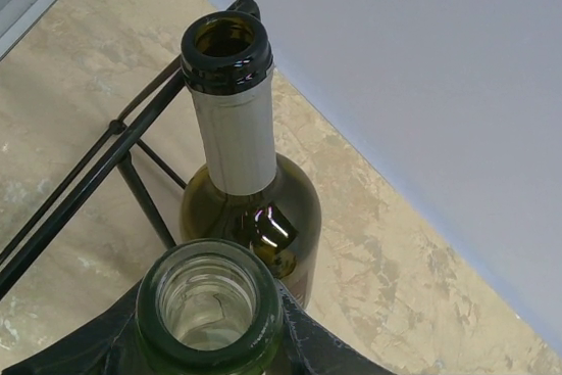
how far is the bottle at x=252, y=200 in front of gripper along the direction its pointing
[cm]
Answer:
About 4.9 cm.
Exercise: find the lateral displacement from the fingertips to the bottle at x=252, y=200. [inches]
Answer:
Right 0.5 in.
